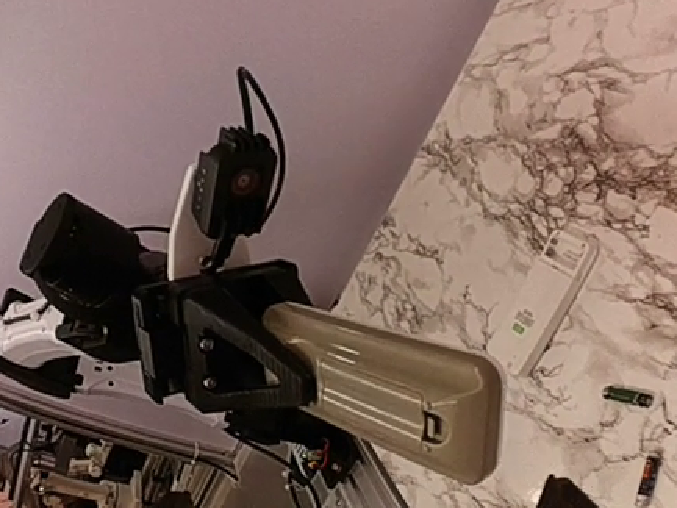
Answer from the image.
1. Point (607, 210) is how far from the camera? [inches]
17.8 inches
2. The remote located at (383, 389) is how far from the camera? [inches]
7.7 inches
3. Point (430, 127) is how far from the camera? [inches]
33.3 inches
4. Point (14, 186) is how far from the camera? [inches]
26.7 inches
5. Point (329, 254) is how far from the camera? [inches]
33.9 inches
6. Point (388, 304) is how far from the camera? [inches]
28.0 inches
